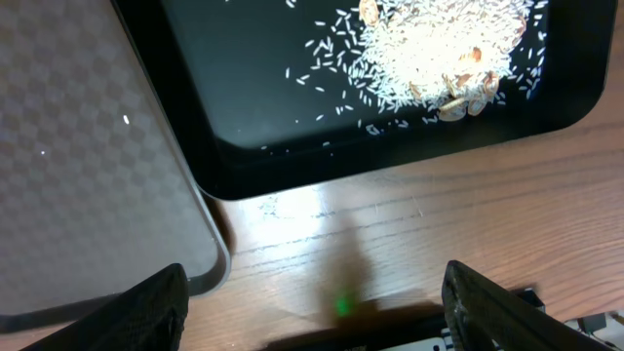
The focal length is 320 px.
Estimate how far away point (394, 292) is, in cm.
32.8
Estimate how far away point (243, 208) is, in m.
0.283
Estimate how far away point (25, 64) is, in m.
0.225
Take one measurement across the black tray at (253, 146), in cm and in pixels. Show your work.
Physical size ≈ 28.1 cm
Opposite edges: (158, 100), (598, 100)
Size in pixels = 598 − 158 = 440 px
